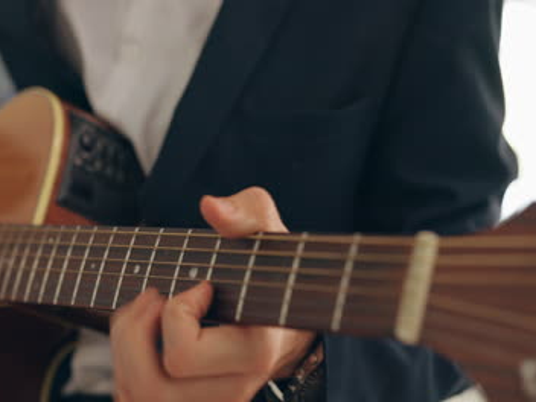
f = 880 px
(1) If I'm looking through this camera, how far away is the fret wire at (344,285) (meters)?
Solution: 0.429 metres
(2) If I'm looking through this camera, how far away is the point at (245,279) (meters)?
Solution: 0.468 metres
(3) If I'm looking through this camera, how far away is the point at (200,238) (meters)?
Solution: 0.499 metres
(4) If I'm looking through this camera, how far away is the point at (157,11) (meters)?
Solution: 0.713 metres
